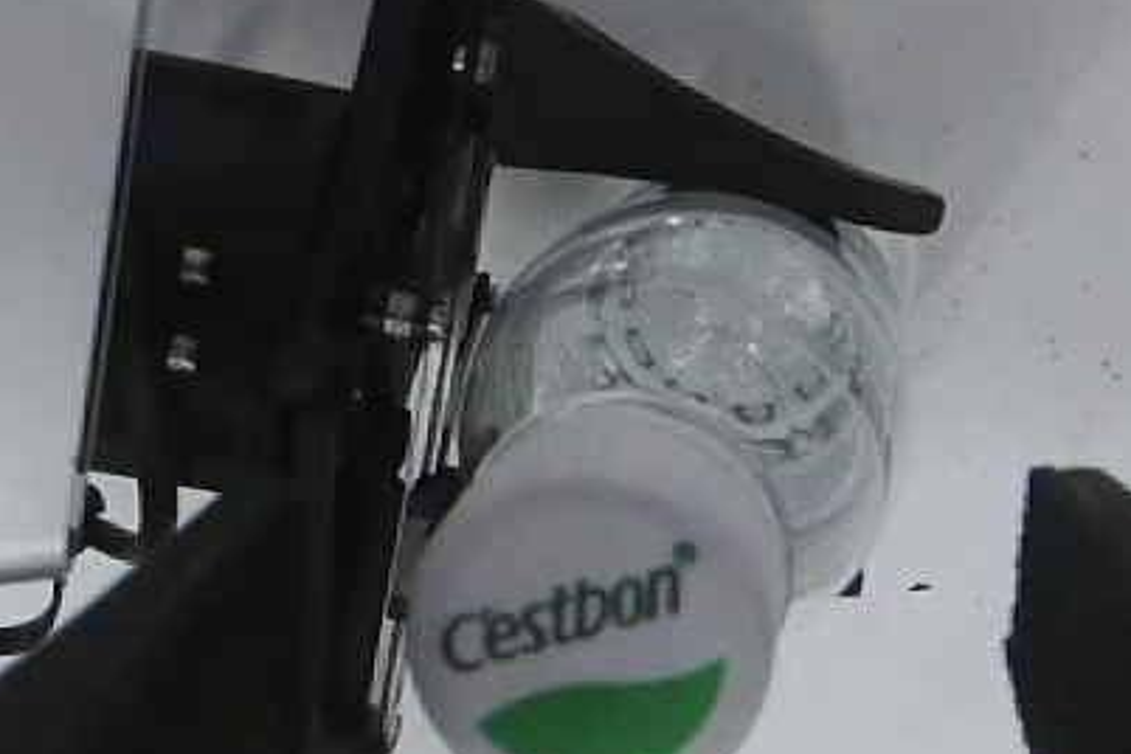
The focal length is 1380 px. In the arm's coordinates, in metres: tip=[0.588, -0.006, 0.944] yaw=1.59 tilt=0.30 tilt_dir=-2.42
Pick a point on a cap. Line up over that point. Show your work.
Cap: at (603, 640)
Spot straight below the gripper: (665, 581)
Error right in the picture ≈ -0.004 m
Error up in the picture ≈ -0.002 m
Picture right, in the arm's axes = (cos(yaw), sin(yaw)) = (cos(1.59), sin(1.59)) = (-0.019, 1.000)
Picture up, in the arm's axes = (-sin(yaw), cos(yaw)) = (-1.000, -0.019)
Move = error right × picture right + error up × picture up = -0.004 × (-0.019, 1.000) + (-0.002) × (-1.000, -0.019) = (0.002, -0.004) m
Target = tip + move = (0.588, -0.006) + (0.002, -0.004) = (0.590, -0.010) m
Distance to move = √(0.002² + (-0.004)²) = 0.004 m
Lined up already (within 0.02 m)? 0.004 < 0.02, so yes
